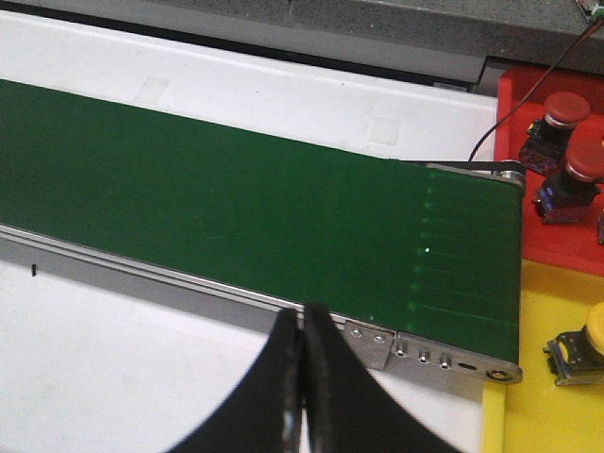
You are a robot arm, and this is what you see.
1. If the two vertical halves of the frame changed places, would the part of the red plastic tray located at <569, 245> be found to the left of the centre line?
yes
2. In a left-right flipped copy of this image, is the gripper to the left or right of the red cap located at <567, 108>?
right
3. Which way should the camera turn, left or right, for the red plastic tray located at <569, 245> to still be visible after whatever is at the centre of the current view has left the frame?
right
